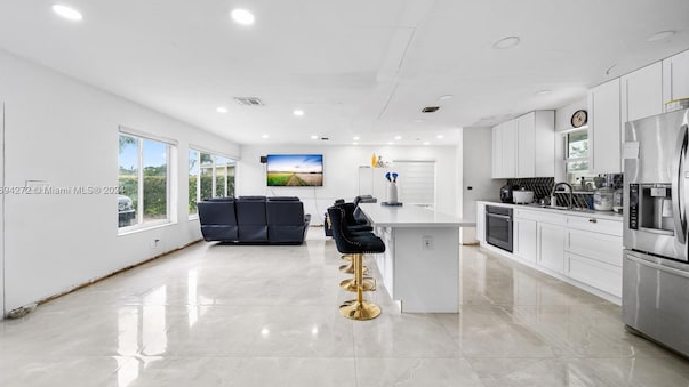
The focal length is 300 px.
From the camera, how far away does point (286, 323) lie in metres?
2.59

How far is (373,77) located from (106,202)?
3.76 meters

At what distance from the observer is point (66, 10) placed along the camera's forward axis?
205 cm

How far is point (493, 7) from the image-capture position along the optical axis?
201cm

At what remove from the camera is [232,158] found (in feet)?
26.8

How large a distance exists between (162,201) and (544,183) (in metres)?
6.73

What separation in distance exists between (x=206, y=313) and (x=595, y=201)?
4.67 meters

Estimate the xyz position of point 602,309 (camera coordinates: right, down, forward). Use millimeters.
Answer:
(2528, 1141, 2920)

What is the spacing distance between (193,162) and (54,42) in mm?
4089

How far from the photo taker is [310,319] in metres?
2.67

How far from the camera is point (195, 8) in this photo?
2.02m

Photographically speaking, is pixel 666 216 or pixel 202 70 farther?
pixel 202 70

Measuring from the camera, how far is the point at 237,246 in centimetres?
587

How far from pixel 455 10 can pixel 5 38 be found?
11.8 ft

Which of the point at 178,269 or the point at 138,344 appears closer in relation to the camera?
the point at 138,344

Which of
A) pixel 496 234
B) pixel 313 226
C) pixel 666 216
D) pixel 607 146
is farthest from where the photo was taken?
pixel 313 226

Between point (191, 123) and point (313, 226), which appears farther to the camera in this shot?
point (313, 226)

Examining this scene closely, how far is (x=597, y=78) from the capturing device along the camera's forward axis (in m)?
3.28

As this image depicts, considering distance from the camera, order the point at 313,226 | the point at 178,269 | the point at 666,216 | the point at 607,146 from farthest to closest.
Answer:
the point at 313,226 > the point at 178,269 > the point at 607,146 > the point at 666,216

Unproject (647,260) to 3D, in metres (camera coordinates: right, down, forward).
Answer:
(2.29, 0.51, 2.25)

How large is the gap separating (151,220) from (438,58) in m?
5.06

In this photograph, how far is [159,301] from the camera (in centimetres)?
304

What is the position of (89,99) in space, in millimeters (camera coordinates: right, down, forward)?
(-3091, -1137, 3563)
